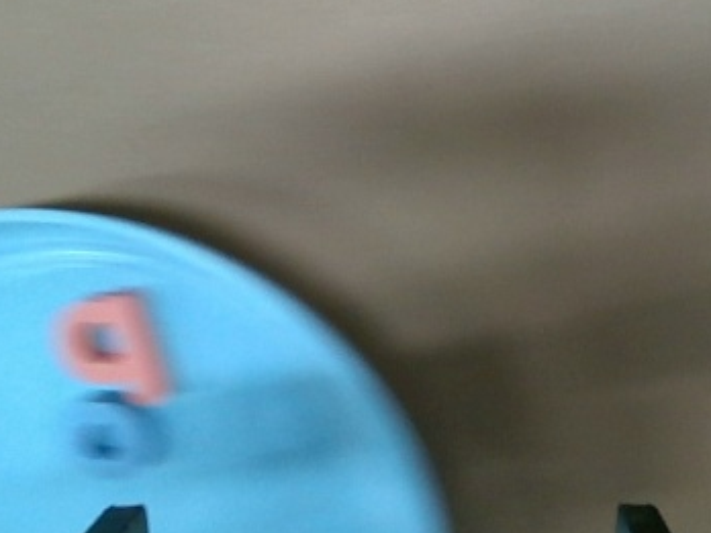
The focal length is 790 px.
[request] Estimate how far from the lens the point at [186, 478] is. Measure in metres.
[reply] 0.228 m
[request] Tell me the distance between the point at [186, 478] and the point at [60, 407]. Measure in metres.
[reply] 0.040 m
[request] Looking at this photo, what's the depth of the point at [72, 497]? Measure in metres.
[reply] 0.236 m
